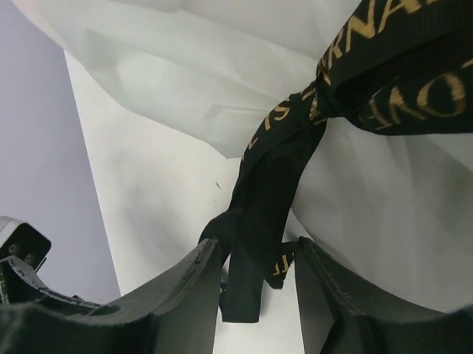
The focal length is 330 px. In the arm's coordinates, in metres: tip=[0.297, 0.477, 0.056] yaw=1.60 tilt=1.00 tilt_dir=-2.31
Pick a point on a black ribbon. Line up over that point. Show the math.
Black ribbon: at (411, 66)
Where the gripper would land: (283, 235)
Gap right in the image ~ 0.070 m
Gap up in the image ~ 0.065 m
Image right, in the arm's axes = (cos(yaw), sin(yaw)) = (cos(1.60), sin(1.60)) = (-0.029, 1.000)
Image up, in the arm's axes = (-sin(yaw), cos(yaw)) = (-1.000, -0.029)
Move = gap right * image right + gap up * image up = 0.070 * (-0.029, 1.000) + 0.065 * (-1.000, -0.029) = (-0.067, 0.068) m
New position = tip + move = (0.297, 0.477) + (-0.067, 0.068) = (0.230, 0.545) m
Distance to move = sqrt((-0.067)**2 + 0.068**2) = 0.095 m
Lined up to begin with (within 0.02 m)? 0.095 >= 0.02, so no
